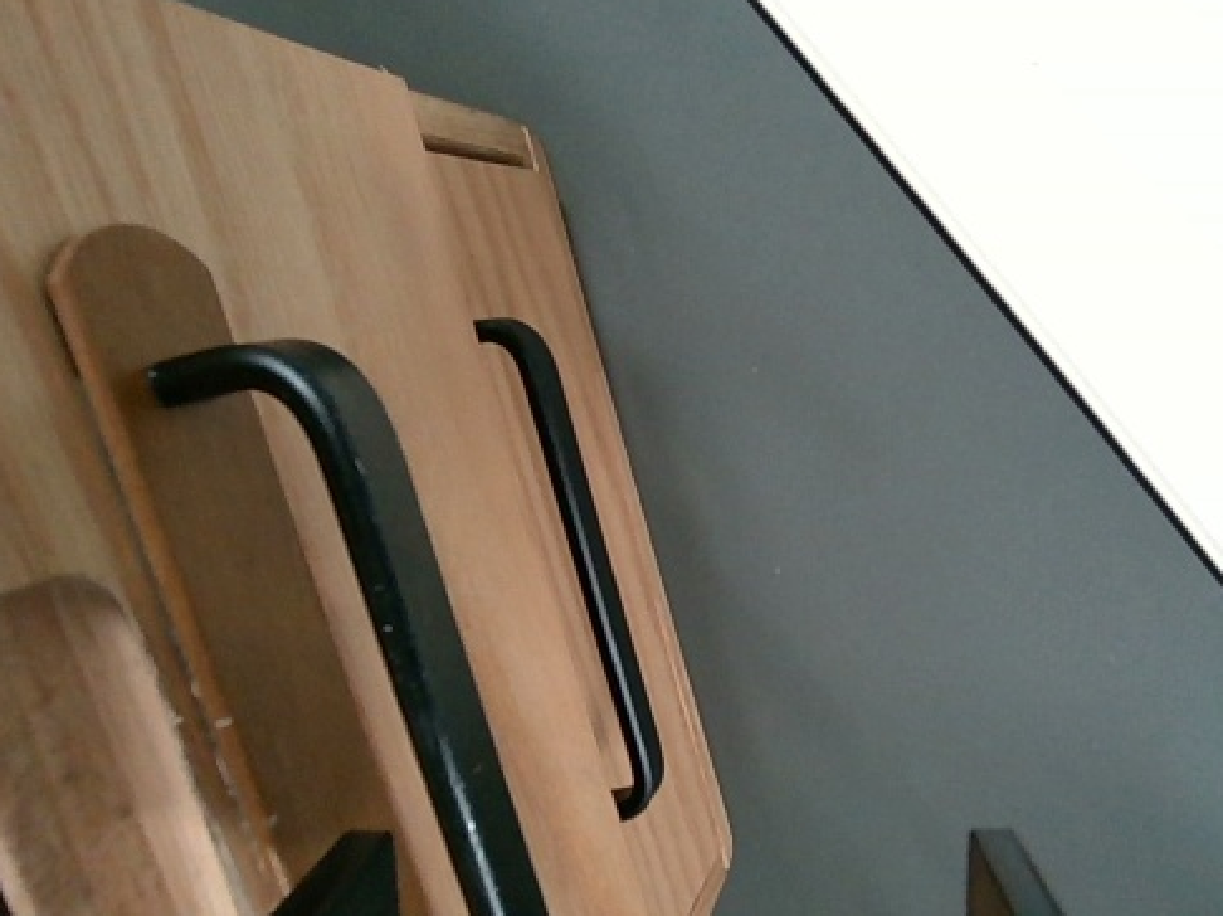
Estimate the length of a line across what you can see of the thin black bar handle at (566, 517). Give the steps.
True size ≈ 16.2 cm
Opposite edges: (507, 317), (651, 802)
Size in pixels = √((651 - 507)² + (802 - 317)²) = 506 px
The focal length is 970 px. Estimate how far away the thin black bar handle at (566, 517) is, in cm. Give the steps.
Distance = focal length × true size / size in pixels = 970 × 16.2 / 506 = 31.1 cm
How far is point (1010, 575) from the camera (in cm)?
40.5
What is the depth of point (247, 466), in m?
0.17
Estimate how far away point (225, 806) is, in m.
0.15
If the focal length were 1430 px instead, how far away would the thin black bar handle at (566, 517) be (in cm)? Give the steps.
Distance = focal length × true size / size in pixels = 1430 × 16.2 / 506 = 45.8 cm
